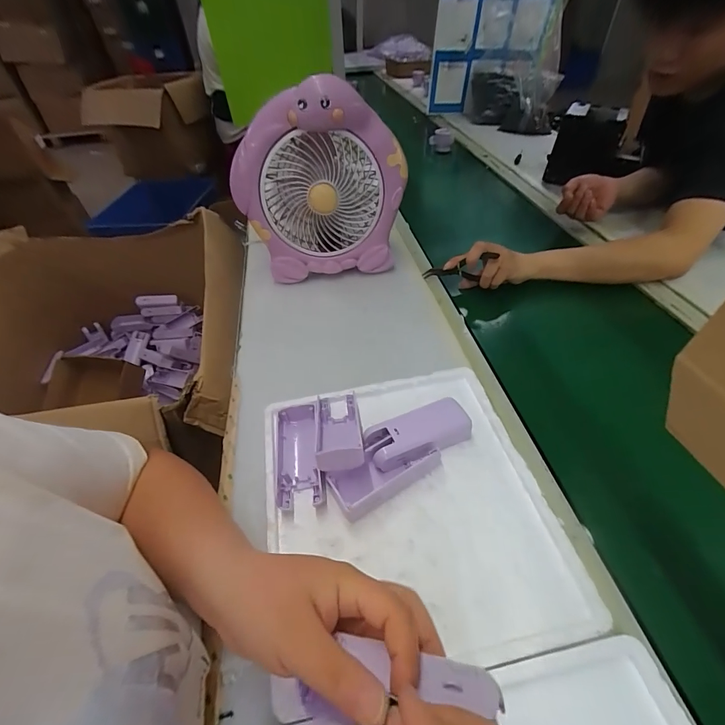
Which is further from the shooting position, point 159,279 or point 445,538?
point 159,279

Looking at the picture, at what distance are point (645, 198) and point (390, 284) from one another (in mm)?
539

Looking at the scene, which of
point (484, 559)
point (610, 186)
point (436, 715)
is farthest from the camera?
point (610, 186)

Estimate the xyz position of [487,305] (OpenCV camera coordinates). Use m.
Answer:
(0.210, -0.096, 0.622)

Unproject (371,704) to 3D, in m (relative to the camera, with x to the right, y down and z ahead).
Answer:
(0.004, 0.159, 0.171)

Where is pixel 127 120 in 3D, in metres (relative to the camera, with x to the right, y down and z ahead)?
(-1.351, -1.397, 2.128)

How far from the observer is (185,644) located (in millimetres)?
236

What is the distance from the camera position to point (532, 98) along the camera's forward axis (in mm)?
1124

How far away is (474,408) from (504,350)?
0.917 ft

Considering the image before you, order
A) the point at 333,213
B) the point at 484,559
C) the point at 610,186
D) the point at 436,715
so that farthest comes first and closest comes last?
1. the point at 610,186
2. the point at 333,213
3. the point at 484,559
4. the point at 436,715

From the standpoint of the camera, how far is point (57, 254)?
885mm

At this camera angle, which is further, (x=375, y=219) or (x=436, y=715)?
(x=375, y=219)

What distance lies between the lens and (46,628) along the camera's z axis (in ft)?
0.594

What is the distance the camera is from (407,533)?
0.327 metres

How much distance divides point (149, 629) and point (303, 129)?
0.579m

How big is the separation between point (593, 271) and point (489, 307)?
160 mm

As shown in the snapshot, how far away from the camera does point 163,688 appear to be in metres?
0.205

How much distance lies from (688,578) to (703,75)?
759 millimetres

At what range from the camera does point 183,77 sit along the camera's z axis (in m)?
2.191

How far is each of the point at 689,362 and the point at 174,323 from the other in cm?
114.0

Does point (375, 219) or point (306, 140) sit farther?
point (375, 219)

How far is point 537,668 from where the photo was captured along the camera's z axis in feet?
0.846

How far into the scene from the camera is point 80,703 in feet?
0.569
